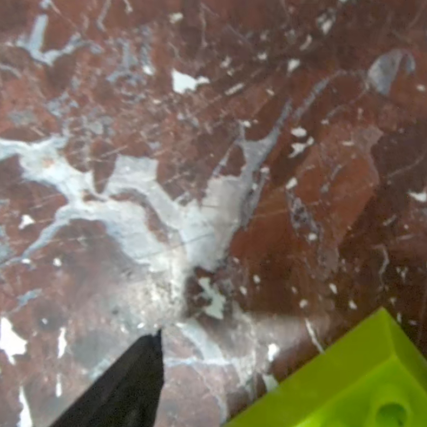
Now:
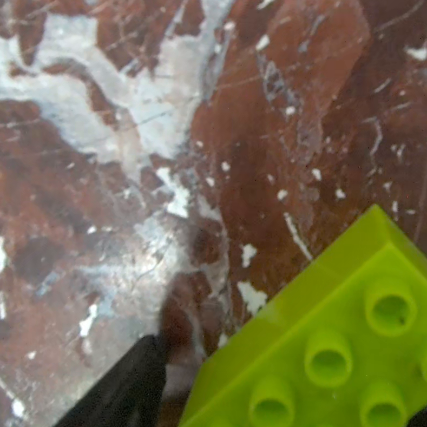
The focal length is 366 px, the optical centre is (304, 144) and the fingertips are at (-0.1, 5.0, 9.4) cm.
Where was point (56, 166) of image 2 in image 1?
[115, 273]
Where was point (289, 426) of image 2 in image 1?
out of view
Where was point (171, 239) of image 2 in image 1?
[208, 336]
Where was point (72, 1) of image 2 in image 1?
[139, 146]
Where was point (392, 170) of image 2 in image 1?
[397, 288]
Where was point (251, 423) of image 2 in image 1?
out of view
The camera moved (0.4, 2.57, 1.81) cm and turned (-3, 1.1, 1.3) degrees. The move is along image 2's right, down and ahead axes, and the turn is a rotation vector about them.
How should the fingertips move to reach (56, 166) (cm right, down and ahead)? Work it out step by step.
Match in image 1: (115, 273)
Lens distortion: small, but non-square pixels can throw off triangulation
Depth by eye ≈ 8.9 cm
Right of the camera = (x - centre x) * depth / focal length = (56 - 304) * 8.9 / 366 = -6.0 cm
Down from the camera = (y - centre y) * depth / focal length = (166 - 144) * 8.9 / 366 = 0.5 cm
Offset = (right, down, depth) - fingertips = (-6.0, 0.5, 8.9) - (-0.1, 5.0, 9.4) = (-5.9, -4.5, -0.5) cm
Between the fingers? no
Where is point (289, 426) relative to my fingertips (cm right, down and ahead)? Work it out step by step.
Match in image 1: out of view, so can't triangulate
Depth by eye ≈ 7.5 cm
Right of the camera ≈ -0.3 cm
Down from the camera ≈ 5.4 cm
Offset = (right, down, depth) - fingertips = (-0.3, 5.4, 7.5) - (-0.1, 5.0, 9.4) = (-0.2, 0.4, -1.9) cm
Between the fingers? yes
